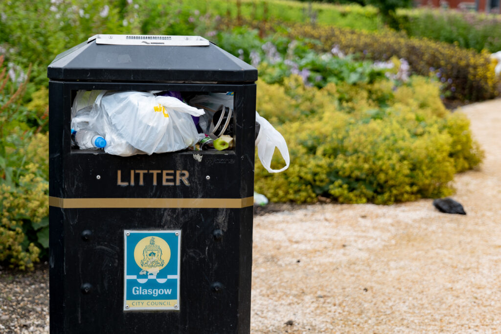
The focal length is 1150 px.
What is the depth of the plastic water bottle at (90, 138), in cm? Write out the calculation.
Edges: (74, 140), (105, 139)
True size: about 11.9 cm
Apparent size = sqrt((105 - 74)^2 + (140 - 139)^2) = 31 px
Depth = focal length * true size / apparent size = 1150 * 11.9 / 31 = 441.5 cm
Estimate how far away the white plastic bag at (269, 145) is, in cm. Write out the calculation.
Edges: (257, 112), (270, 172)
True size: about 27.2 cm
Apparent size = sqrt((270 - 257)^2 + (172 - 112)^2) = 61 px
Depth = focal length * true size / apparent size = 1150 * 27.2 / 61 = 512.8 cm
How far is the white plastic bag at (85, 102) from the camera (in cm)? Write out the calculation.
Edges: (71, 111), (105, 90)
True size: about 15.6 cm
Apparent size = sqrt((105 - 71)^2 + (111 - 90)^2) = 40 px
Depth = focal length * true size / apparent size = 1150 * 15.6 / 40 = 448.5 cm
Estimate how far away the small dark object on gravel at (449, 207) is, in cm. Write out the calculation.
Edges: (433, 204), (463, 206)
True size: about 28.0 cm
Apparent size = sqrt((463 - 433)^2 + (206 - 204)^2) = 30 px
Depth = focal length * true size / apparent size = 1150 * 28.0 / 30 = 1073.3 cm
